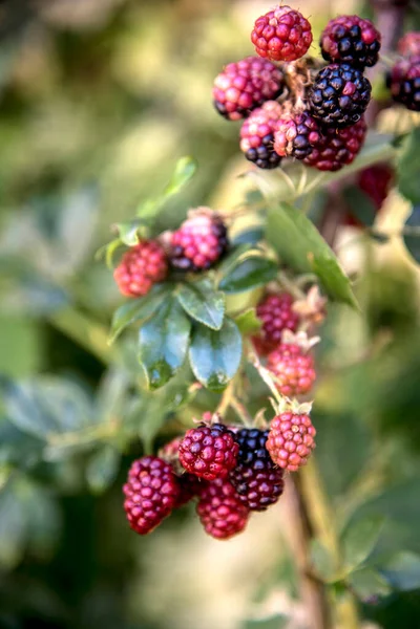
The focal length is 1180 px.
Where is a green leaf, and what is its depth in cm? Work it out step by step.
Location: (307, 251)
Edges: (270, 210), (356, 306)
Span in pixels = sqrt((356 - 270)^2 + (306 - 210)^2) = 129 px
Actual span ≈ 3.6 cm
Distance from the camera = focal length * actual span / span in pixels = 1180 * 3.6 / 129 = 32.9 cm
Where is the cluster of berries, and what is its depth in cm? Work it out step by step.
Location: (217, 472)
Edges: (125, 507), (314, 436)
Span in pixels = sqrt((314 - 125)^2 + (507 - 436)^2) = 202 px
Actual span ≈ 5.3 cm
Distance from the camera = focal length * actual span / span in pixels = 1180 * 5.3 / 202 = 31.0 cm
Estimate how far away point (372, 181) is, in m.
0.407
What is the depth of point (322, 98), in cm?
29.1
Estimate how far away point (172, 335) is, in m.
0.321
